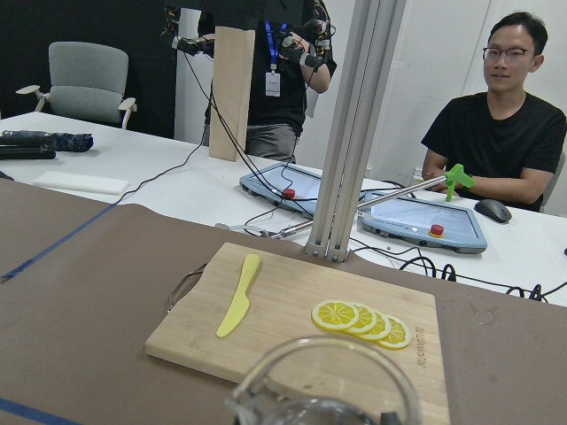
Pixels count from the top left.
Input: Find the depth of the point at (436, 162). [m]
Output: 1.690 meters
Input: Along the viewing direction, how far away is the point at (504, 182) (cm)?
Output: 147.9 centimeters
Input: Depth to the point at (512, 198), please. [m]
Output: 1.480 meters
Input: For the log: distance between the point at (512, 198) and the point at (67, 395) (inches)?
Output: 59.6 inches
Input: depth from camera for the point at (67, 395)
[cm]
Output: 39.9 centimeters
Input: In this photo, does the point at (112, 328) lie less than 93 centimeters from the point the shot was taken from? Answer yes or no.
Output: yes
